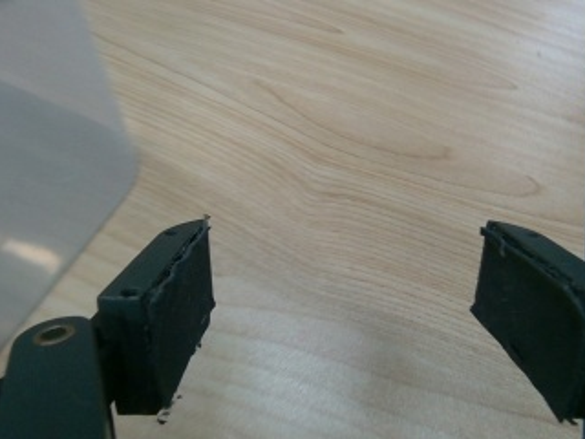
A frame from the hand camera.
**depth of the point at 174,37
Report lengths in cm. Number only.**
20.7

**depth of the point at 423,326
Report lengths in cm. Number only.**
13.5

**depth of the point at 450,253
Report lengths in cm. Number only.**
15.0

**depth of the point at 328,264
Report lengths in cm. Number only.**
14.6

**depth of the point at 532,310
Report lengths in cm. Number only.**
7.8

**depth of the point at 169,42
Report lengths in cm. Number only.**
20.5

